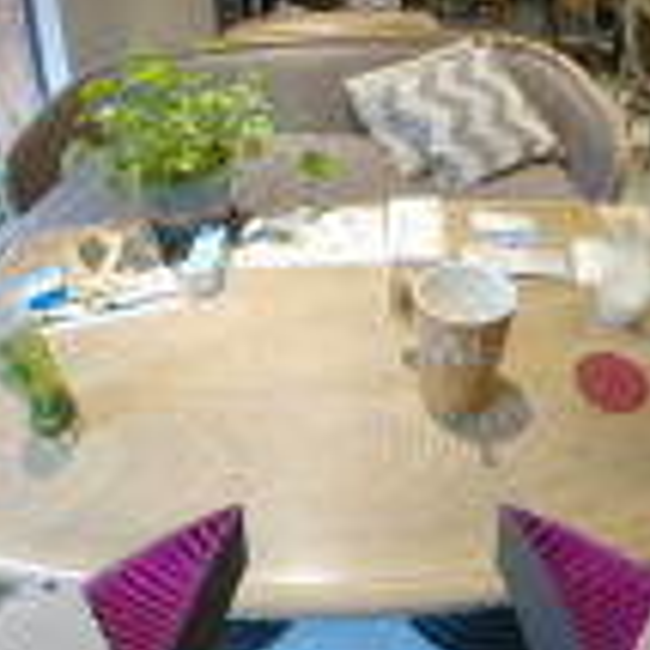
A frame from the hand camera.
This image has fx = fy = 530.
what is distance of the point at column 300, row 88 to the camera 1.581 m
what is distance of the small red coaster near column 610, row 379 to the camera 0.522 m
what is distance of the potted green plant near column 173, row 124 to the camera 0.649 m
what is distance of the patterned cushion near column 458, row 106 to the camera 1.345 m
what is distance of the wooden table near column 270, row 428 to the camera 0.513 m
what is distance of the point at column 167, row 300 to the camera 0.685 m
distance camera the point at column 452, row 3 4.530 m
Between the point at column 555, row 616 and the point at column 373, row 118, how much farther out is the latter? 1.402 m
